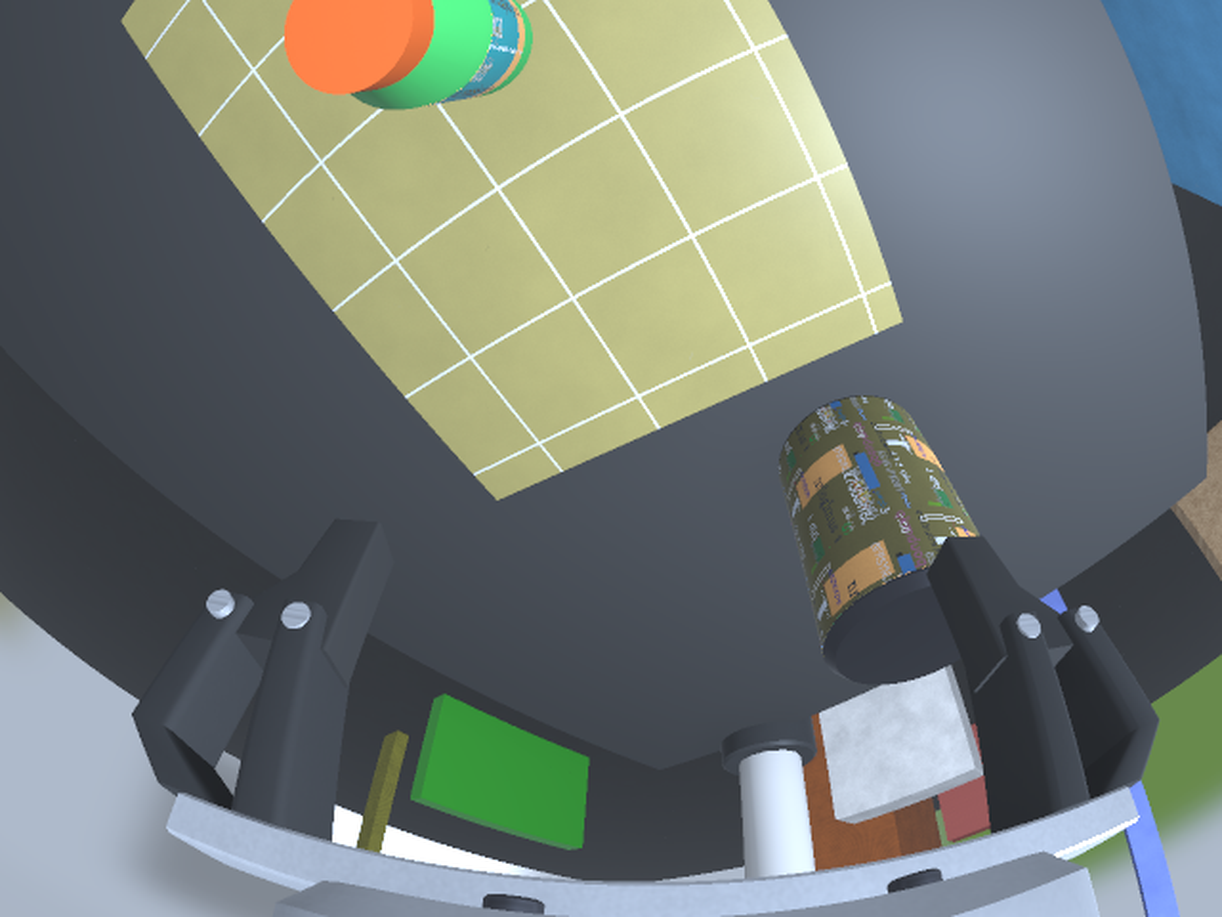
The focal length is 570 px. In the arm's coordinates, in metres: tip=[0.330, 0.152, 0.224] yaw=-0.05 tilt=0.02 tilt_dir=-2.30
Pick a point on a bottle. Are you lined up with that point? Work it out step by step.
Bottle: pixel (409, 48)
Where the gripper would land: (656, 264)
Gap right in the picture ≈ -0.054 m
Gap up in the picture ≈ 0.080 m
Picture right, in the arm's axes = (cos(yaw), sin(yaw)) = (cos(-0.05), sin(-0.05)) = (0.999, -0.050)
Picture up, in the arm's axes = (-sin(yaw), cos(yaw)) = (0.050, 0.999)
Move = gap right × picture right + gap up × picture up = -0.054 × (0.999, -0.050) + 0.080 × (0.050, 0.999) = (-0.050, 0.083) m
Target = tip + move = (0.330, 0.152) + (-0.050, 0.083) = (0.280, 0.235) m
Distance to move = √((-0.050)² + 0.083²) = 0.097 m
Lined up (within 0.02 m)? 0.097 ≥ 0.02, so no
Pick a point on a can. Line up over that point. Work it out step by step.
Can: pixel (871, 537)
Where the gripper would land: (656, 264)
Gap right in the picture ≈ 0.078 m
Gap up in the picture ≈ -0.061 m
Picture right, in the arm's axes = (cos(yaw), sin(yaw)) = (cos(-0.05), sin(-0.05)) = (0.999, -0.050)
Picture up, in the arm's axes = (-sin(yaw), cos(yaw)) = (0.050, 0.999)
Move = gap right × picture right + gap up × picture up = 0.078 × (0.999, -0.050) + (-0.061) × (0.050, 0.999) = (0.075, -0.065) m
Target = tip + move = (0.330, 0.152) + (0.075, -0.065) = (0.405, 0.087) m
Distance to move = √(0.075² + (-0.065)²) = 0.099 m
Lined up before moving (within 0.02 m)? 0.099 ≥ 0.02, so no
